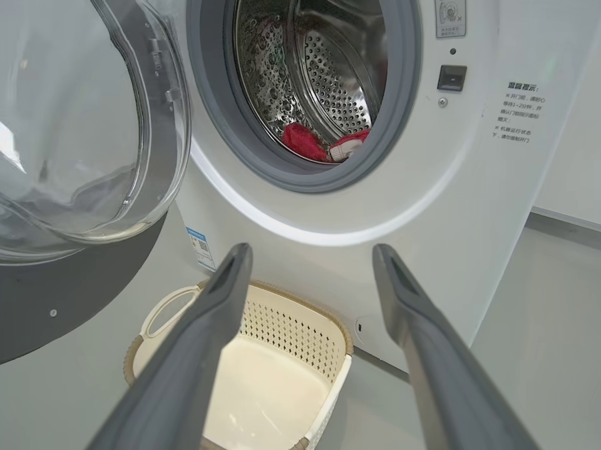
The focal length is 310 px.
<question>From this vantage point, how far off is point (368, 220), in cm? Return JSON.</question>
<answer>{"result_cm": 38.4}</answer>
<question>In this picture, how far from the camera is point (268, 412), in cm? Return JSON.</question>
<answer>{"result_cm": 45.0}</answer>
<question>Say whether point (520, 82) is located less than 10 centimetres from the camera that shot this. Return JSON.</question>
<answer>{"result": false}</answer>
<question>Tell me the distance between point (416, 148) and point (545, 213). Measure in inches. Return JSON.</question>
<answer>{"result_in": 26.4}</answer>
